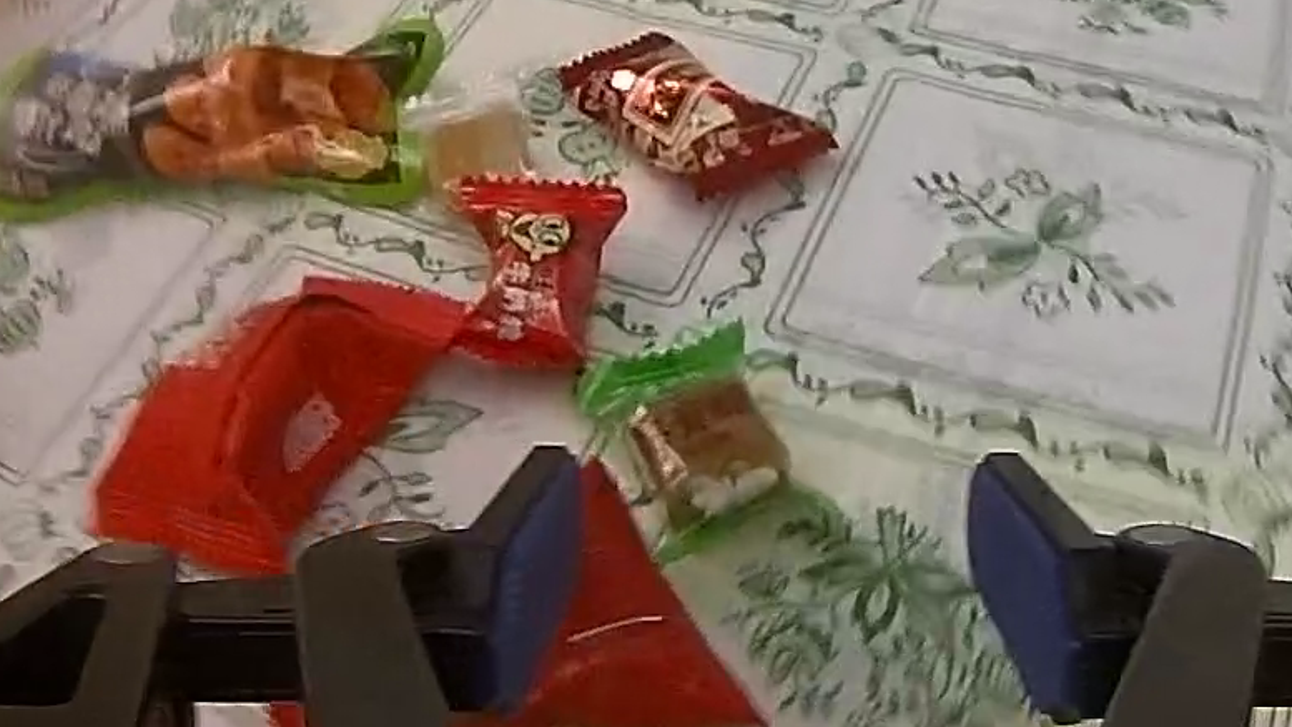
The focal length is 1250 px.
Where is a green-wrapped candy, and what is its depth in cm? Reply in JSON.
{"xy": [702, 438], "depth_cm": 19.2}
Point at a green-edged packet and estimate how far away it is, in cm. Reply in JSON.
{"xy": [212, 122], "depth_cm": 24.1}
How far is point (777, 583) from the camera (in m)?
0.19
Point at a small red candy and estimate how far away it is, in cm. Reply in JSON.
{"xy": [536, 272], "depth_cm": 21.3}
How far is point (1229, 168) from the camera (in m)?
0.24
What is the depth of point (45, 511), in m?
0.20
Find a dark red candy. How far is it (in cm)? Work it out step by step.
Pixel: (694, 113)
Endpoints: (658, 171), (715, 74)
Size in pixels = sqrt((715 - 658)^2 + (171 - 74)^2) = 113 px
Actual size ≈ 2.2 cm
Distance = focal length * actual size / size in pixels = 1250 * 2.2 / 113 = 24.3 cm
